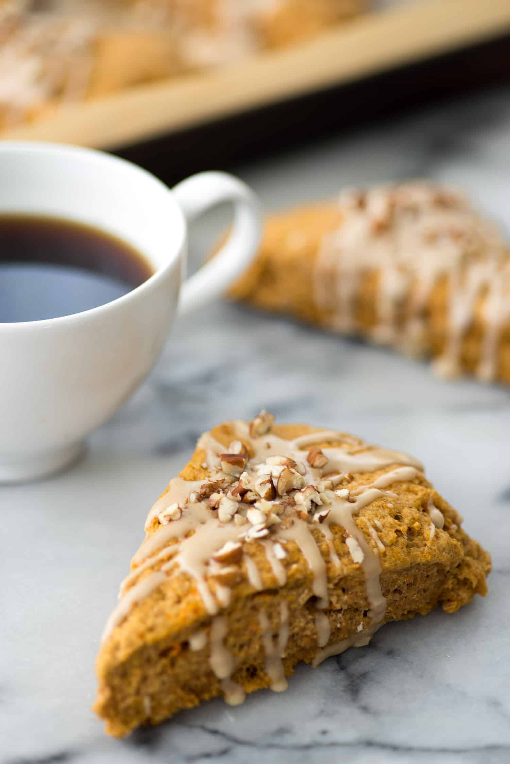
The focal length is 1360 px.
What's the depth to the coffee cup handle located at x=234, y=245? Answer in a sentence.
It's about 0.465m away.
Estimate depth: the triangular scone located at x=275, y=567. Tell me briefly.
Somewhere near 0.348m.
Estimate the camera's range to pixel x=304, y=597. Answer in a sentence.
I'd estimate 0.354m.
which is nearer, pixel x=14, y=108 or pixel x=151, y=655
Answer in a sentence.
I'd say pixel x=151, y=655.
